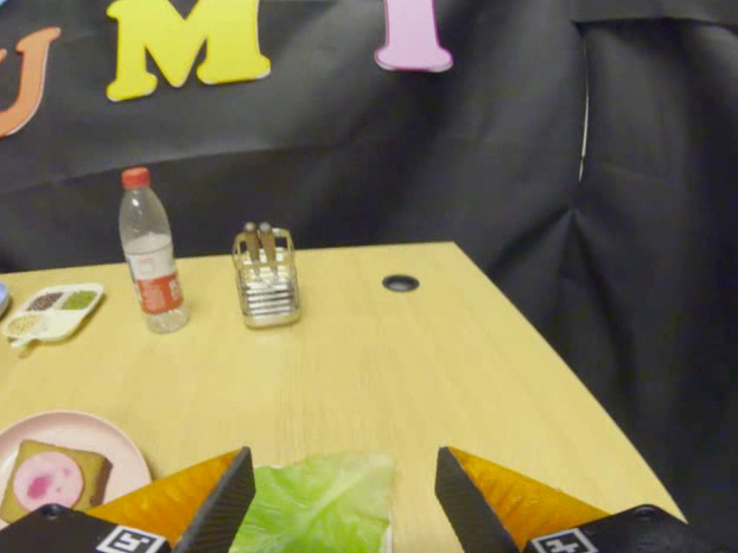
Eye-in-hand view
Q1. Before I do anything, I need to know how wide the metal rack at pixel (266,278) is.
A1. ~76mm

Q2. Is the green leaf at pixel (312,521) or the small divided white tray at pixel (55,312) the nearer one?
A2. the green leaf

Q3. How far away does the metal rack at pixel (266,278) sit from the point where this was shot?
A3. ~466mm

